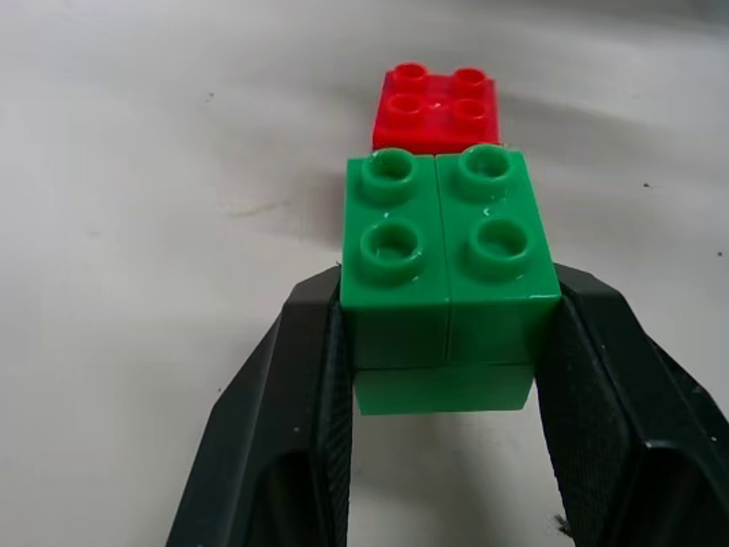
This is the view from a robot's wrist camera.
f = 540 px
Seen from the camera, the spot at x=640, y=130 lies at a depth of 0.189 metres.
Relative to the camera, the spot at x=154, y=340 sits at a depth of 0.122 metres.
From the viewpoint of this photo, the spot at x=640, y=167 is 0.174 metres away.
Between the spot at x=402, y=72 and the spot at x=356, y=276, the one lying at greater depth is the spot at x=402, y=72.
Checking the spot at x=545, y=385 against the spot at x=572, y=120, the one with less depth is the spot at x=545, y=385.
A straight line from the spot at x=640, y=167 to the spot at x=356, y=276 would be 0.136 metres long.
